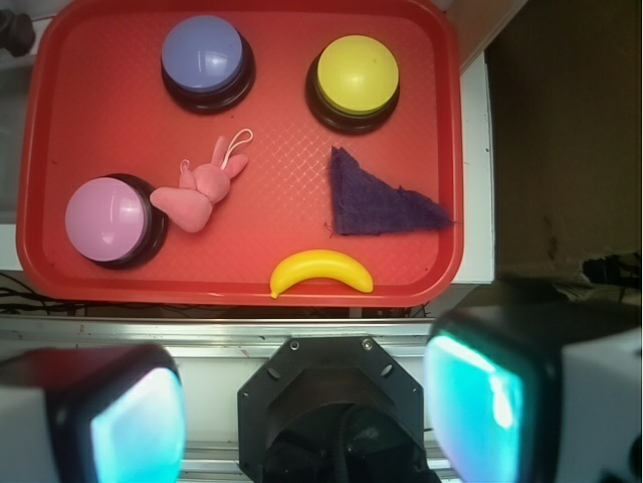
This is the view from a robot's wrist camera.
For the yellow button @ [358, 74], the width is 7.3 centimetres.
